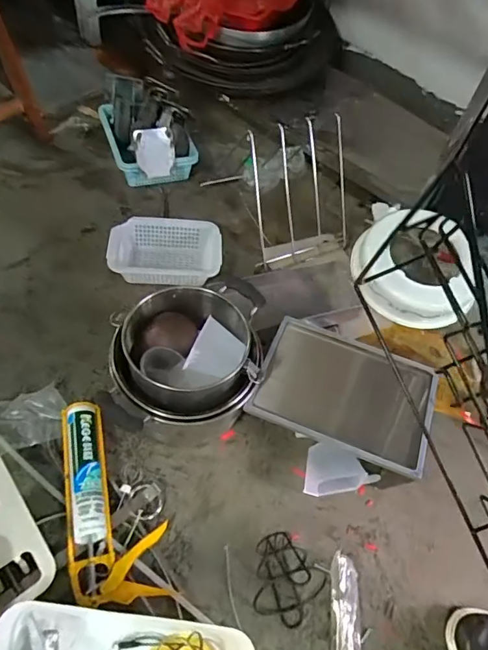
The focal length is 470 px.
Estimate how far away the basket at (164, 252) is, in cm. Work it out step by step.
Endpoints: (106, 250), (222, 254)
Actual size: about 25.4 cm
Size in pixels = sqrt((222 - 106)^2 + (254 - 250)^2) = 116 px
Depth = focal length * actual size / size in pixels = 470 * 25.4 / 116 = 102.9 cm
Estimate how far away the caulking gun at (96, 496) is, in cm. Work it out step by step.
Endpoints: (86, 401), (96, 608)
Actual size: about 32.8 cm
Size in pixels = sqrt((96 - 86)^2 + (608 - 401)^2) = 207 px
Depth = focal length * actual size / size in pixels = 470 * 32.8 / 207 = 74.5 cm
